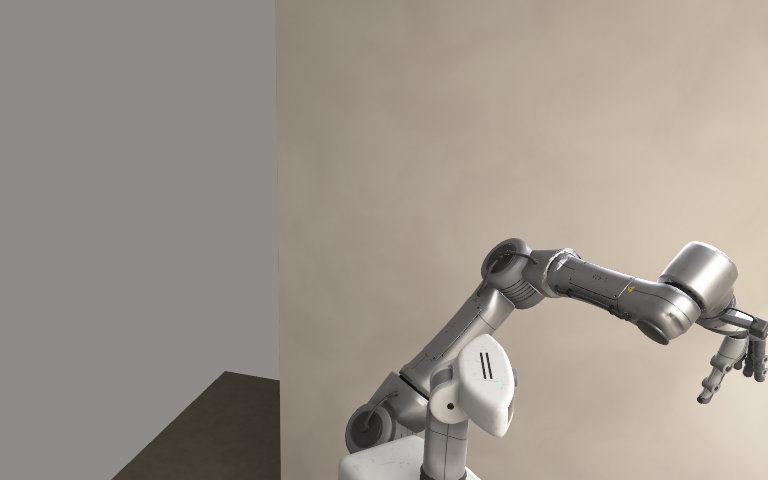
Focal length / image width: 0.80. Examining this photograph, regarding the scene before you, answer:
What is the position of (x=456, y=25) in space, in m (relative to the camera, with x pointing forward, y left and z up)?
(1.966, -0.230, 0.680)

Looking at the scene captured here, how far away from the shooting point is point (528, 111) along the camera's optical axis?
198.1cm

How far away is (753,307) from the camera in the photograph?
197.1 cm

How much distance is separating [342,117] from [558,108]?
718mm

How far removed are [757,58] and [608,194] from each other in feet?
1.823

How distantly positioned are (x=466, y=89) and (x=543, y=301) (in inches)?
30.17

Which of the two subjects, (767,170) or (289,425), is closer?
(767,170)

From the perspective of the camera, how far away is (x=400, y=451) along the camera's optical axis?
3.258 ft

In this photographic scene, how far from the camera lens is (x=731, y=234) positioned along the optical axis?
1.928 metres

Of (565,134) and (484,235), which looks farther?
(484,235)

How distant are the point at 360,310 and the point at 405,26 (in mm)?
1021

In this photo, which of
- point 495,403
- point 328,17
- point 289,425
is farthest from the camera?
point 289,425

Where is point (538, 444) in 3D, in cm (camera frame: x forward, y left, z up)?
(229.4, -57.2, -75.7)

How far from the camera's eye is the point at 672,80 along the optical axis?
6.080 feet

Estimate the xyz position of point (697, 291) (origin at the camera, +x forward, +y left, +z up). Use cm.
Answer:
(80.0, -40.4, -6.6)

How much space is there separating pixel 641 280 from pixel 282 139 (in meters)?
1.588

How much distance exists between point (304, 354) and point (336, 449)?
43.0 centimetres

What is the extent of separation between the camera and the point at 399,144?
211.8 centimetres

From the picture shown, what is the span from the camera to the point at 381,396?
3.627 feet

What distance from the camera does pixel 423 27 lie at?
6.538 feet

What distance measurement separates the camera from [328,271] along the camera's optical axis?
2319 millimetres

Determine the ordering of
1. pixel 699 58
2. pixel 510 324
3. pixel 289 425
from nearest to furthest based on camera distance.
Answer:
pixel 699 58, pixel 510 324, pixel 289 425
